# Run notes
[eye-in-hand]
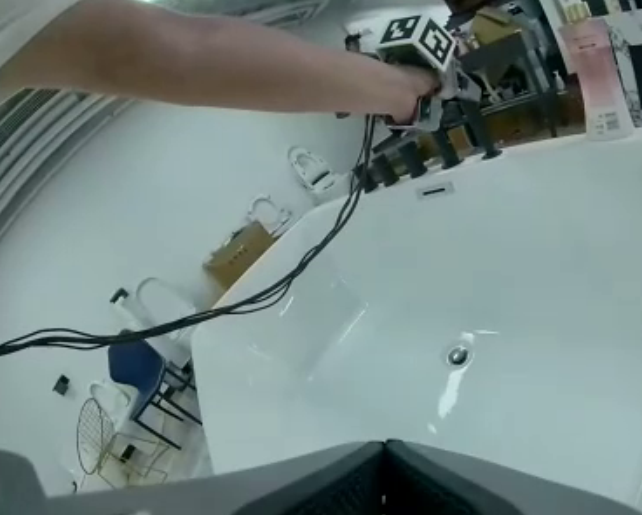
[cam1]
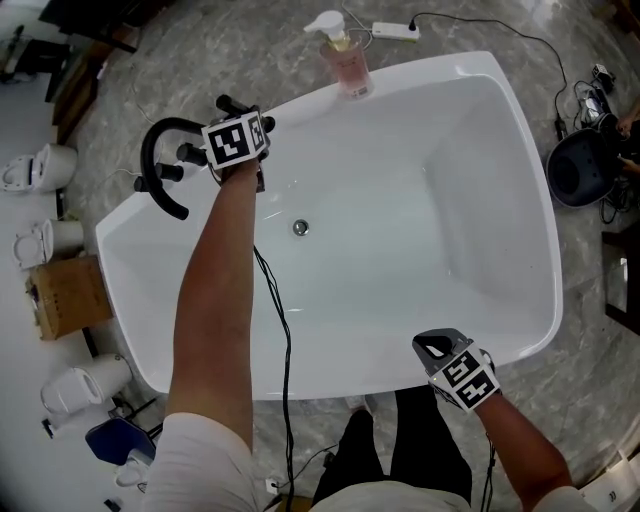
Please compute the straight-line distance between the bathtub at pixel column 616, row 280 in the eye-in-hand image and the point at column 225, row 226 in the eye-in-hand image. ~3.2 metres.
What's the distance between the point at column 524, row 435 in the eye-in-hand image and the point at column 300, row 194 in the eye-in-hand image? ~3.4 metres.
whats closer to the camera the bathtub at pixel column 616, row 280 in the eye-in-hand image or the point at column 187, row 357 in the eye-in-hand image The bathtub at pixel column 616, row 280 in the eye-in-hand image.
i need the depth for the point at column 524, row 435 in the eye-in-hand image ~0.4 metres.
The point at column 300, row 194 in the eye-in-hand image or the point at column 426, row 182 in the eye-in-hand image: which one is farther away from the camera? The point at column 300, row 194 in the eye-in-hand image.
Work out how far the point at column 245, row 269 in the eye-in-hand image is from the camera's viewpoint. ~2.3 metres.
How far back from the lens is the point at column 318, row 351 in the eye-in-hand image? ~1.1 metres.
